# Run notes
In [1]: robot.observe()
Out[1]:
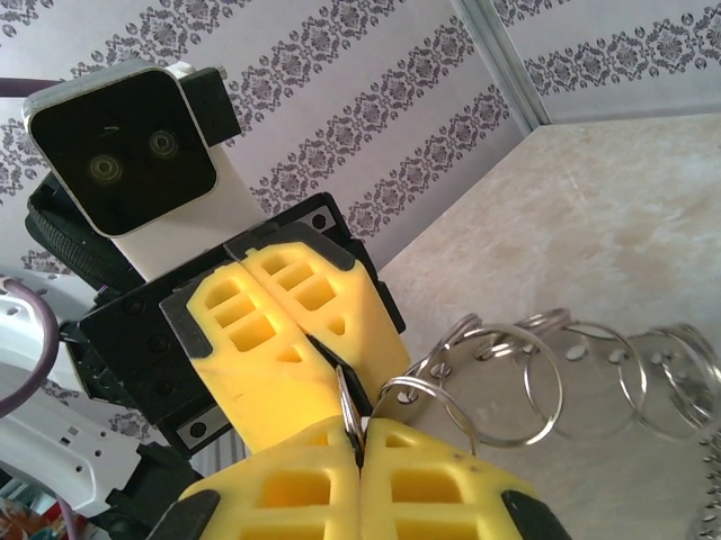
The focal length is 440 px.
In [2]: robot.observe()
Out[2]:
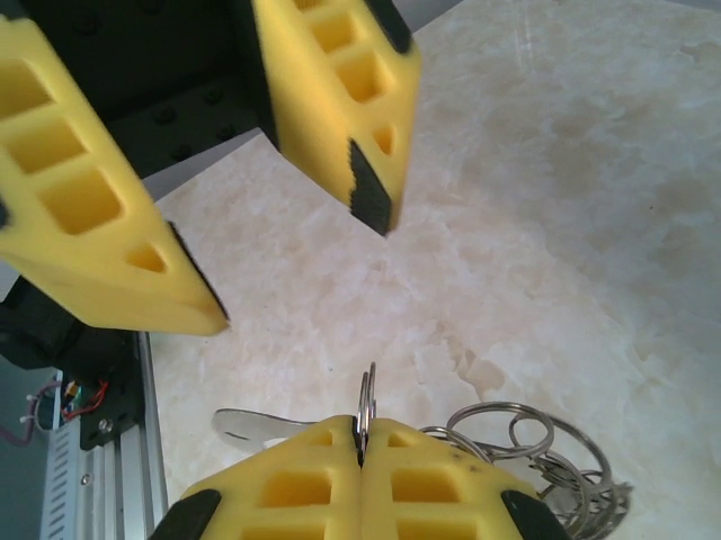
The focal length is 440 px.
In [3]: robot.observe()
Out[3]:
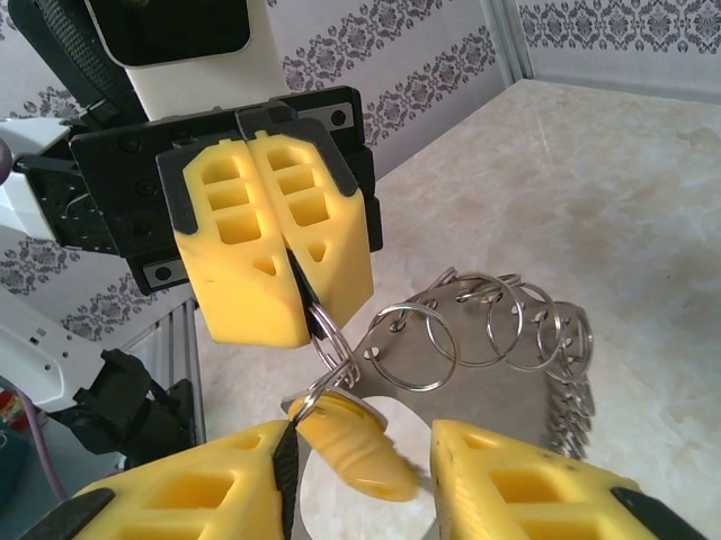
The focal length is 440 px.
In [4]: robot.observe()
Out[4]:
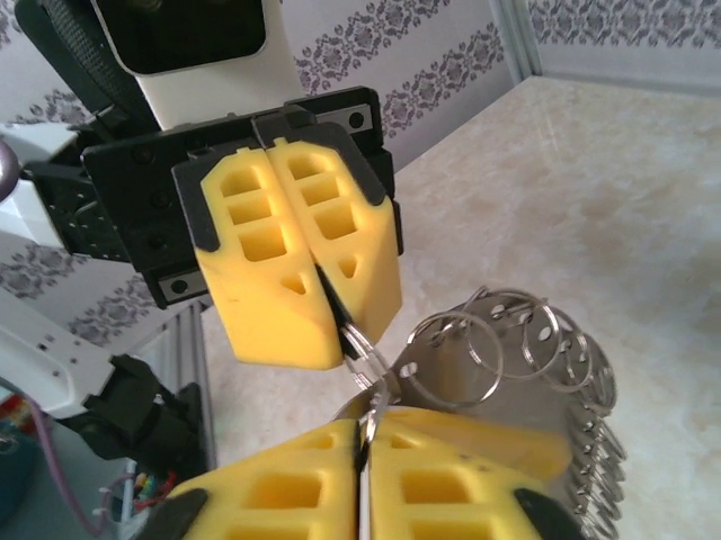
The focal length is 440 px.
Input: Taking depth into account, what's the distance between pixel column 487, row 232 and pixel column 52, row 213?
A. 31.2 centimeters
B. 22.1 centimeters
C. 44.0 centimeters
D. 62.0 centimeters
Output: C.
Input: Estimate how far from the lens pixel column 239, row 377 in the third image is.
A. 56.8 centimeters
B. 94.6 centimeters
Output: A.
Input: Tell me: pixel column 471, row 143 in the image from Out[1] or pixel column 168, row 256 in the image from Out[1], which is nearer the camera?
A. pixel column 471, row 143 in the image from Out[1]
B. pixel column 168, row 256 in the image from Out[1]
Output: B.
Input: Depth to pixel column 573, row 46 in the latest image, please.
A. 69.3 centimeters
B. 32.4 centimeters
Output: A.
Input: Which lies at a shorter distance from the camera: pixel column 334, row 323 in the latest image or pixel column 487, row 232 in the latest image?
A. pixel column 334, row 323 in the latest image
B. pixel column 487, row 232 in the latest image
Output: A.
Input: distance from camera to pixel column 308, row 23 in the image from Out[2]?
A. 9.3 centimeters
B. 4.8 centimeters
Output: A.
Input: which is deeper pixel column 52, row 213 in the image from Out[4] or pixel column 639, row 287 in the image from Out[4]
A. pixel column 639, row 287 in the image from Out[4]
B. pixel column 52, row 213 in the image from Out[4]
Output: A.
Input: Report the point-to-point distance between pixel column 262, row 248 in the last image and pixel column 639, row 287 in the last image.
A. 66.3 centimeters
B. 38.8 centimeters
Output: B.
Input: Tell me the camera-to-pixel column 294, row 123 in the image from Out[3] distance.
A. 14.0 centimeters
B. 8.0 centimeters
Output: A.
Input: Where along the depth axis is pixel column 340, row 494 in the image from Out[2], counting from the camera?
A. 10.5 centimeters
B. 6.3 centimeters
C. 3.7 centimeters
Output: B.
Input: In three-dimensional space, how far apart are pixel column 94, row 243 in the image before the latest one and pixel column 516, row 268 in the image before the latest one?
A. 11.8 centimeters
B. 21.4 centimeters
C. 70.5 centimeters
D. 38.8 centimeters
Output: D.
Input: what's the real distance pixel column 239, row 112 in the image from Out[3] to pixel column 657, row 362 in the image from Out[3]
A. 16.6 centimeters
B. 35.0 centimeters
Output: B.
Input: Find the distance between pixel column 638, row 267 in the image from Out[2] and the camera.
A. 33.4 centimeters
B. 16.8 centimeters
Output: A.
